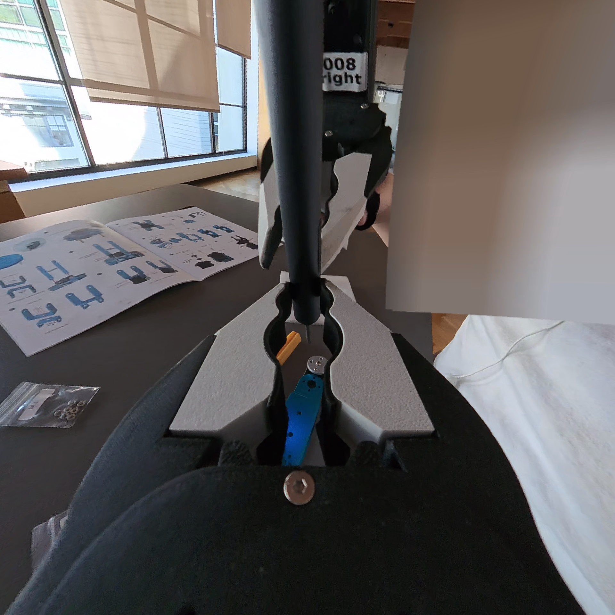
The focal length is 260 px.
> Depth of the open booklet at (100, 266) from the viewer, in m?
0.380 metres.
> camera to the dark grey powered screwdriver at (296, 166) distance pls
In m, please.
0.085 metres.
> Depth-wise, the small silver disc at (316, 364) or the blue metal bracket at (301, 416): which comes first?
The blue metal bracket.
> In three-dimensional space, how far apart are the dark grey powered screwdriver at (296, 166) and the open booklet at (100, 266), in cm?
42.3 centimetres.
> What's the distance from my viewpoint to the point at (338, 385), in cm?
7.5 centimetres.
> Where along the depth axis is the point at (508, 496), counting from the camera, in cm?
5.2 centimetres.
